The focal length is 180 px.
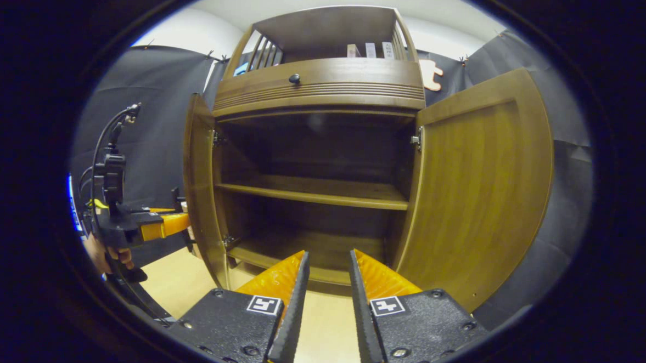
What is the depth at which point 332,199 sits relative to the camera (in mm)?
333

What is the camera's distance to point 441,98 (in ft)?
2.151

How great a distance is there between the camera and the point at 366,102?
29.6cm

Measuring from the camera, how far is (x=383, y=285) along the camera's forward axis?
0.073 meters

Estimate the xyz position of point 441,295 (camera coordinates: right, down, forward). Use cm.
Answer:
(4.9, 5.5, 4.6)

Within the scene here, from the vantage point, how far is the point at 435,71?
63.2 centimetres

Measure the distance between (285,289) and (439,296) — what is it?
7.8 centimetres

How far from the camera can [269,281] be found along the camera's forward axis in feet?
0.280

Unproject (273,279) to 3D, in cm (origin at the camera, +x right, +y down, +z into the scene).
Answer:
(-3.1, 6.7, 8.8)

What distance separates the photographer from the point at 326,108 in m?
0.321

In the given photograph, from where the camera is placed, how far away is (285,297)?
69mm

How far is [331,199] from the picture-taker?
33.3 centimetres

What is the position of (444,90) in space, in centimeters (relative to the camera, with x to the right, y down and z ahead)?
(62.7, -54.9, 63.6)
